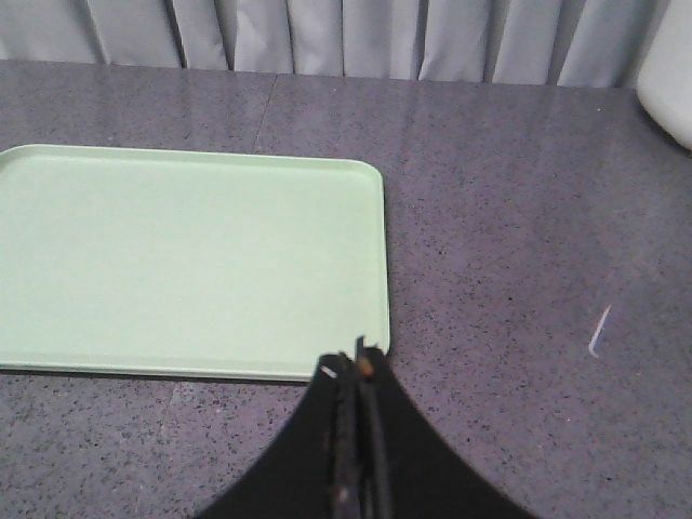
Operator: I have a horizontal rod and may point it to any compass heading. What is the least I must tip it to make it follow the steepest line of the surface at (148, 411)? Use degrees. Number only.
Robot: 0
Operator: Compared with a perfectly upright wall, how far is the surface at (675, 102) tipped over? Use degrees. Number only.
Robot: 1
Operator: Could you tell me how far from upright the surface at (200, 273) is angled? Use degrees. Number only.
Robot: 89
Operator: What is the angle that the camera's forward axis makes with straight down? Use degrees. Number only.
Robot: 48
